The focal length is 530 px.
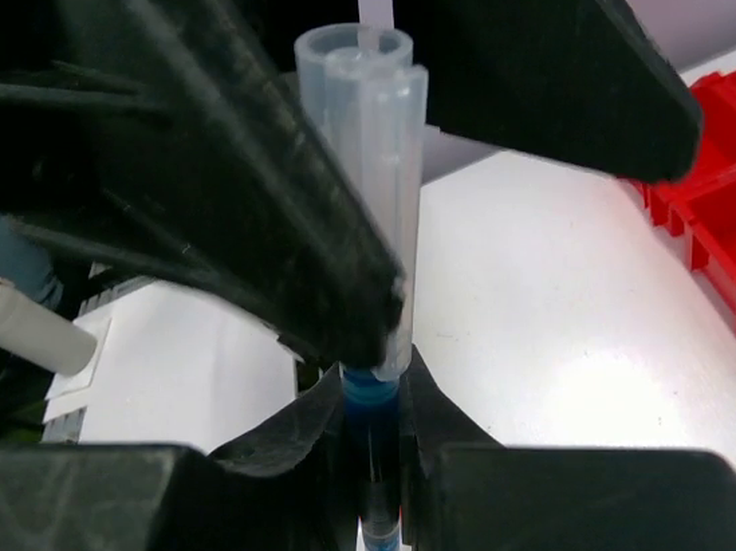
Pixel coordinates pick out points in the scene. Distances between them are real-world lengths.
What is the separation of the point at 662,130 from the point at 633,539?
0.077 metres

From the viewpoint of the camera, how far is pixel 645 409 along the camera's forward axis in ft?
1.533

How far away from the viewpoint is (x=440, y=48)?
11.6cm

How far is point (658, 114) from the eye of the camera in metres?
0.084

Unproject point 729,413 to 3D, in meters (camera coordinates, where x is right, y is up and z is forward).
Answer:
(0.316, -0.121, 0.433)

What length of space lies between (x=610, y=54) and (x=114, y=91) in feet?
0.255

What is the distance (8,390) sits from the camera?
84.23 inches

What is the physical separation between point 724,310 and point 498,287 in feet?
0.772

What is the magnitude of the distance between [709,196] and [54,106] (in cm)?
54.8

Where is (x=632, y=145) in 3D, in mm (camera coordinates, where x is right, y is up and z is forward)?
(47, 23, 90)

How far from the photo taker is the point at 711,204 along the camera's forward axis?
48.6 centimetres

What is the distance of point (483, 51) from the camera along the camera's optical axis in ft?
0.353

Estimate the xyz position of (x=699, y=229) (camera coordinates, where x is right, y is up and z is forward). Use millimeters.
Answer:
(304, 42, 461)

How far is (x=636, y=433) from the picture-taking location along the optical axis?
460 millimetres

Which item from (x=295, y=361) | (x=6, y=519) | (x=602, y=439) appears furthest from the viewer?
(x=295, y=361)

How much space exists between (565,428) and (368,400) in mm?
458

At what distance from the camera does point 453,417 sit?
9.0 cm

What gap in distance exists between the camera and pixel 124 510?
3.2cm

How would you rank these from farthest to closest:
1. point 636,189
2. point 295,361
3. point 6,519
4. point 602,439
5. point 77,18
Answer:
point 295,361, point 636,189, point 602,439, point 77,18, point 6,519

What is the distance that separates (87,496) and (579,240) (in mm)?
635

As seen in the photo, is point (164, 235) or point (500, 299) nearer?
point (164, 235)

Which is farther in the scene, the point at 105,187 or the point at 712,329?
the point at 712,329

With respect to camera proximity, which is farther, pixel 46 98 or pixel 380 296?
pixel 46 98
